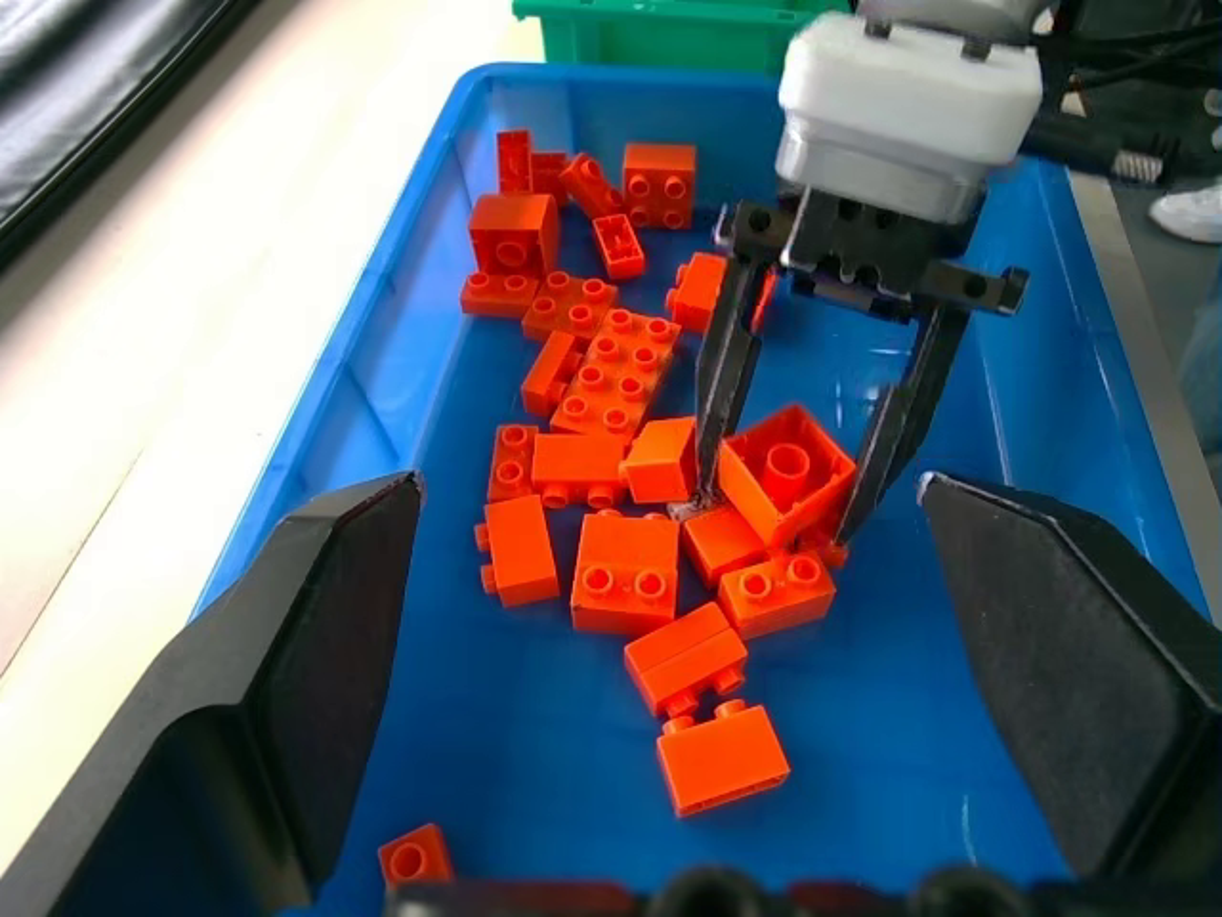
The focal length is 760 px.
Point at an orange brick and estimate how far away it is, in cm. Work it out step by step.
Position in the image: (722, 759)
Opposite edges: (665, 773), (775, 736)
Span in pixels = sqrt((775 - 665)**2 + (773 - 736)**2) = 116 px
Physical span ~ 2.9 cm
Depth = focal length * physical span / span in pixels = 760 * 2.9 / 116 = 19.0 cm
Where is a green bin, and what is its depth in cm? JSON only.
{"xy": [655, 33], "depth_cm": 30.4}
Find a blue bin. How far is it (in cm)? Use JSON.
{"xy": [516, 740], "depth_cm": 20.5}
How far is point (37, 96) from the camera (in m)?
0.347
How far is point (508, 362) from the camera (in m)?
0.283
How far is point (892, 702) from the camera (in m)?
0.208
